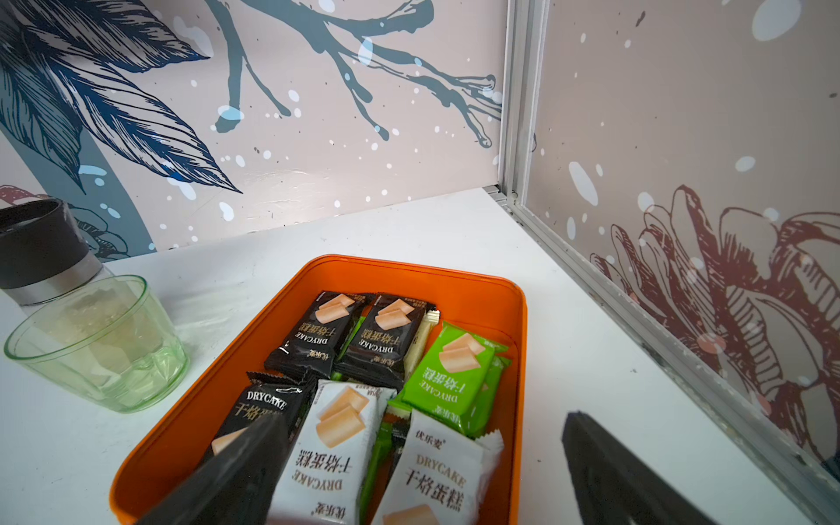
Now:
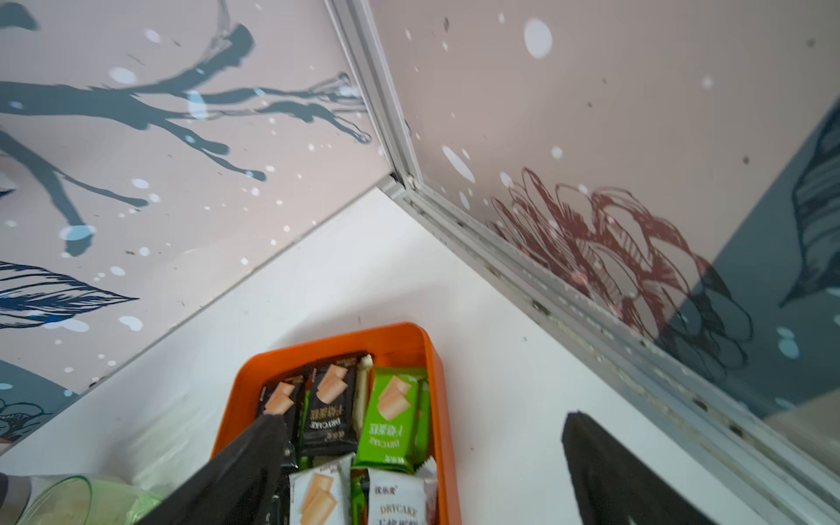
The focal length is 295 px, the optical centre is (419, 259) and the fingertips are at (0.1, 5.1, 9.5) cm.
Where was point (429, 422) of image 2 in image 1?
[495, 400]
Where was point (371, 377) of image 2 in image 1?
[436, 330]
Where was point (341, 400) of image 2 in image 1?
[399, 333]
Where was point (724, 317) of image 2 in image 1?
out of view
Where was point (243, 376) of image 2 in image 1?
[307, 272]
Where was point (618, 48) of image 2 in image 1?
out of view
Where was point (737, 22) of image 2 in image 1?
out of view
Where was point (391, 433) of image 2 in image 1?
[450, 386]
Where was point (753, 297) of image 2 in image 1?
out of view
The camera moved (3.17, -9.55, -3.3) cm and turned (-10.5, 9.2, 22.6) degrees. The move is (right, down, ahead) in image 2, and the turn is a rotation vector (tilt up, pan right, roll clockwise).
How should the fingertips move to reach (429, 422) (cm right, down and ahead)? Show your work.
Match in image 1: (495, 400)
Lens distortion: small
Without the rotation = (495, 400) rotated by (10.5, -9.2, -22.6) degrees = (478, 309)
Parallax in y = 309 - 422 = -113 px
Pixels from centre = 309 - 259 = 50 px
Depth = (focal length * move down - pixels from centre * move ahead) / parallax = (295 * (-9.55) - 50 * (-3.3)) / (-113) = (-2817.25 - (-165)) / (-113) = -2652.25 / (-113) = 23.5 cm
Right of the camera ~ 0.8 cm
Down from the camera ~ 12.1 cm
Offset = (right, down, depth) - fingertips = (0.8, 12.1, 23.5) - (0.1, 5.1, 9.5) = (0.7, 7.0, 14.0) cm
Would the fingertips close on that exact spot? no
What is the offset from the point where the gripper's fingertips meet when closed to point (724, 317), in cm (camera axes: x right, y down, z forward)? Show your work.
Match in image 1: out of view, so can't triangulate
Depth by eye ~ 21.7 cm
Right of the camera ~ 22.5 cm
Down from the camera ~ 4.0 cm
Offset = (right, down, depth) - fingertips = (22.5, 4.0, 21.7) - (0.1, 5.1, 9.5) = (22.4, -1.1, 12.2) cm
Would the fingertips close on that exact spot? no
